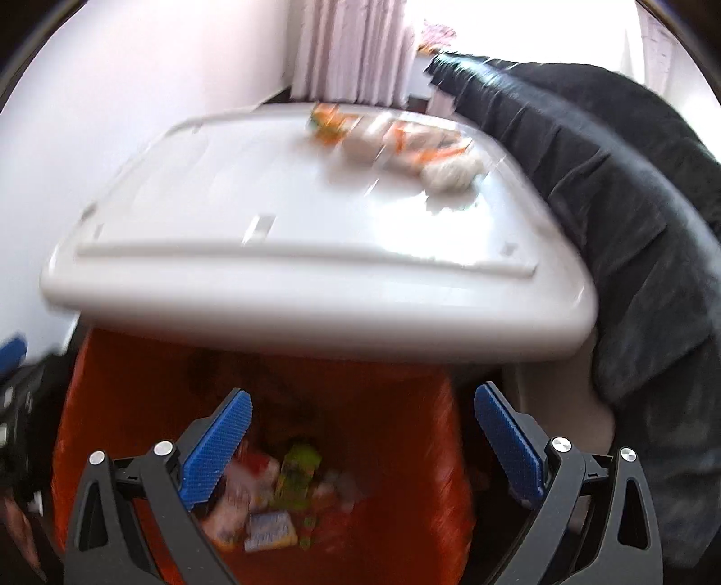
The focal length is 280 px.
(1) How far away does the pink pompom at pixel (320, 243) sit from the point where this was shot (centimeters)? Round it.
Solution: I can't find the pink pompom in this picture.
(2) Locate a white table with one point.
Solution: (316, 310)
